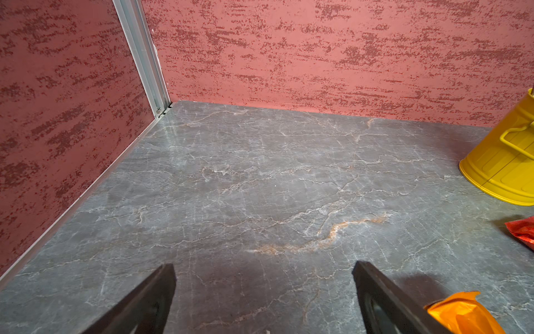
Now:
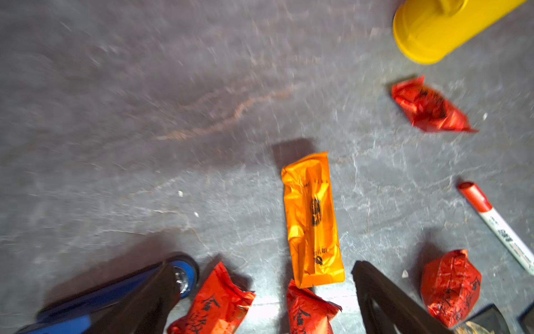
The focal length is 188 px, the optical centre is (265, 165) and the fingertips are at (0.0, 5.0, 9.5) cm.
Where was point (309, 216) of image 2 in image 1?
out of view
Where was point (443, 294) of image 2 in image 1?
out of view
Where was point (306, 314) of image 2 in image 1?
out of view
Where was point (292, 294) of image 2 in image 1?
out of view
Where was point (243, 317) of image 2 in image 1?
out of view
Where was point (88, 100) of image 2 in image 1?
[189, 206]
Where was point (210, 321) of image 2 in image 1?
out of view
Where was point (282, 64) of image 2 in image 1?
[369, 195]
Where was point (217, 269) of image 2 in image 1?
out of view
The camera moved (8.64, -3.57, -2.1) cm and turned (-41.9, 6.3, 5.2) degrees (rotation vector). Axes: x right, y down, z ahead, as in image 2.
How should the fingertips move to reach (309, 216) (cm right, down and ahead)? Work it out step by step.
Same point in image 1: out of view, so can't triangulate
Depth by eye ≈ 20.6 cm
Right of the camera ≈ 4.9 cm
Down from the camera ≈ 5.3 cm
Offset = (right, down, depth) − fingertips = (4.9, 5.3, 20.6) − (0.0, 5.0, 9.5) = (4.9, 0.3, 11.1) cm
Would the fingertips close on that exact spot? no
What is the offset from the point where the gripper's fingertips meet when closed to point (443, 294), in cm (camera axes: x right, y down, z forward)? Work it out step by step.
Same point in image 1: out of view, so can't triangulate
Depth by eye ≈ 19.9 cm
Right of the camera ≈ 19.0 cm
Down from the camera ≈ 12.9 cm
Offset = (right, down, depth) − fingertips = (19.0, 12.9, 19.9) − (0.0, 5.0, 9.5) = (19.0, 7.9, 10.4) cm
Would the fingertips close on that exact spot? no
